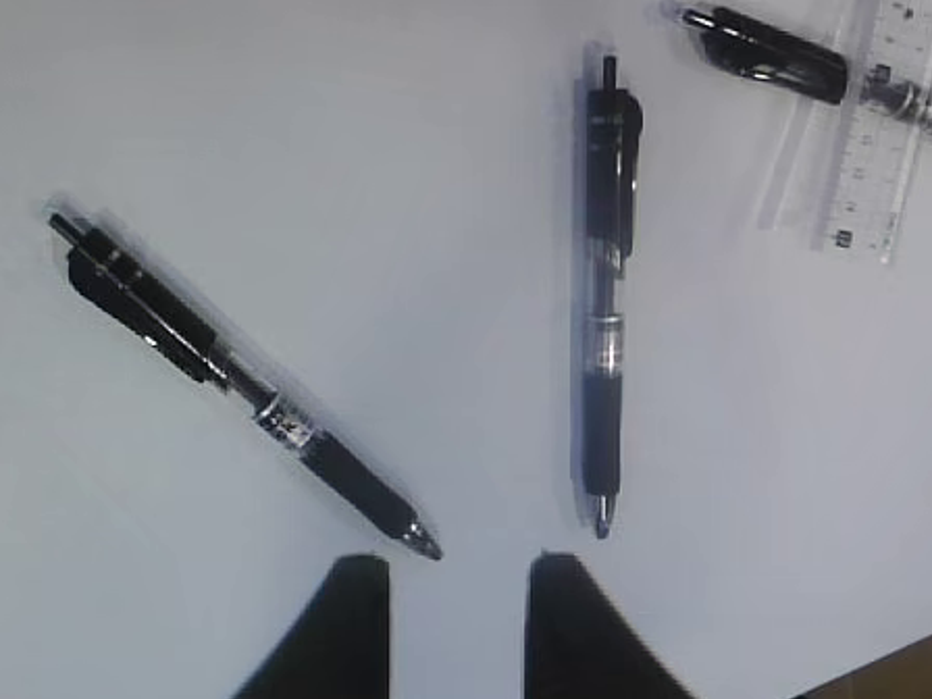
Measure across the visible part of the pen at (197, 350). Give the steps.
True span ≈ 14.3 cm
Edges: (56, 232), (440, 552)
Span in pixels = √((440 − 56)² + (552 − 232)²) = 500 px
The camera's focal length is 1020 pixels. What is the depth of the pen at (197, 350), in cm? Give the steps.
Depth = focal length × true span ÷ span in pixels = 1020 × 14.3 ÷ 500 = 29.2 cm
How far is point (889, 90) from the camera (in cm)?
31.6
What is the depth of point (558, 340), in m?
0.312
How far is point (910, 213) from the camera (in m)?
0.332
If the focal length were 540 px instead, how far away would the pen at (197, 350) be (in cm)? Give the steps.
Depth = focal length × true span ÷ span in pixels = 540 × 14.3 ÷ 500 = 15.4 cm
